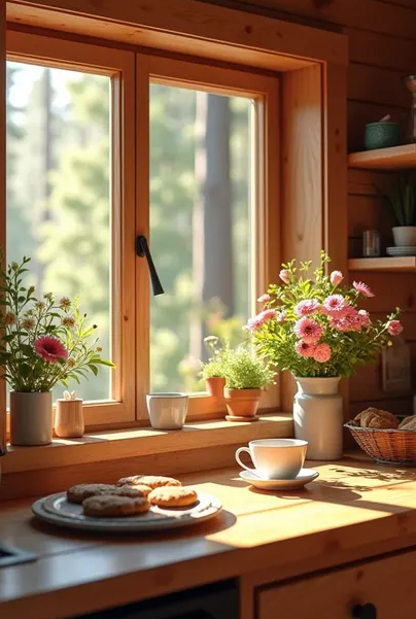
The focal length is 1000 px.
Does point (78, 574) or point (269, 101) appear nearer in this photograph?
point (78, 574)

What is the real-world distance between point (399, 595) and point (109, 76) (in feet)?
4.70

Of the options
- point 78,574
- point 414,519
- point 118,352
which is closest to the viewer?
point 78,574

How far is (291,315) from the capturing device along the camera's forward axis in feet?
8.53

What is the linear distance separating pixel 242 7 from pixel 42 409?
117cm

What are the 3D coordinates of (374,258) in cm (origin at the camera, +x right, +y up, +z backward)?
(46, 14, -278)

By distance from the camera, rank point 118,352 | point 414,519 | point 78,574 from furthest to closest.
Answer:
1. point 118,352
2. point 414,519
3. point 78,574

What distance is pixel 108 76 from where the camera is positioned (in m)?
2.55

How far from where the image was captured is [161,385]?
264 cm

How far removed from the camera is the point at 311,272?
2.79m

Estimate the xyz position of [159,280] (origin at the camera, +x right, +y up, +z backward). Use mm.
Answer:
(-124, 73, -2529)

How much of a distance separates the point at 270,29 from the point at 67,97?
0.56 metres

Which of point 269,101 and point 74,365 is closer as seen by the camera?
point 74,365

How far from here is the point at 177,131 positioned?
271cm

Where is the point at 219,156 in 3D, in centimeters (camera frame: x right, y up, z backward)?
(4, 45, -296)

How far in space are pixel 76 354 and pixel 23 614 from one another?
1.01 meters

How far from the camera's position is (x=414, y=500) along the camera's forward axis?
83.2 inches

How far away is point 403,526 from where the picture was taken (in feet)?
6.59

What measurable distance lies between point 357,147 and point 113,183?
29.8 inches

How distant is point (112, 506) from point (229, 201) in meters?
1.29

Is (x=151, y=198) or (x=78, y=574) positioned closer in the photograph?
(x=78, y=574)

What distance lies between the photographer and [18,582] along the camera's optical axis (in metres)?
1.51

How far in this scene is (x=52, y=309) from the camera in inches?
96.7
